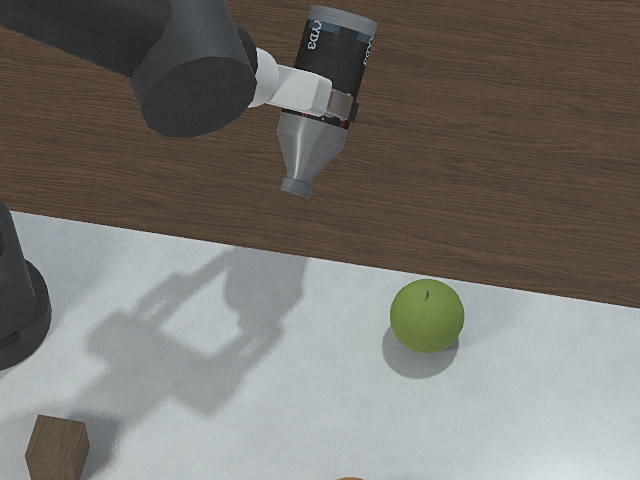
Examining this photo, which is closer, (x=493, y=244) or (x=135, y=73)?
(x=135, y=73)

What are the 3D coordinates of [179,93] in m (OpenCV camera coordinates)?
(-0.119, -0.124, 1.893)

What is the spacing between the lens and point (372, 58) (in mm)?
3323

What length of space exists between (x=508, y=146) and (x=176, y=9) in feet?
4.533

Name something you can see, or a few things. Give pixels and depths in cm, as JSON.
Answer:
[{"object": "bottle", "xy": [343, 65], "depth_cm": 216.6}]

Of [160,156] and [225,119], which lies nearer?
[225,119]

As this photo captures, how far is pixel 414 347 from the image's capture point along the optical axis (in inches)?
88.05

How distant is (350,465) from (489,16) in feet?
4.314

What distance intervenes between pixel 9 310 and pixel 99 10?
0.453 m

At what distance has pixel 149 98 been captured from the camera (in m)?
1.886

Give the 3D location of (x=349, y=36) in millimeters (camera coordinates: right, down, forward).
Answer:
(29, -197, 2165)

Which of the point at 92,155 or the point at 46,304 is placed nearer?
the point at 46,304

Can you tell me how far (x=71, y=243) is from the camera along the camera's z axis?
2.360m

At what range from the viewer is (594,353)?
2.263 m

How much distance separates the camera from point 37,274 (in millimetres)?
2296

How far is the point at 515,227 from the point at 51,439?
1.128 m

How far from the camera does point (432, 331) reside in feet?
7.280

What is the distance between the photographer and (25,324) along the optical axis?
2260 millimetres
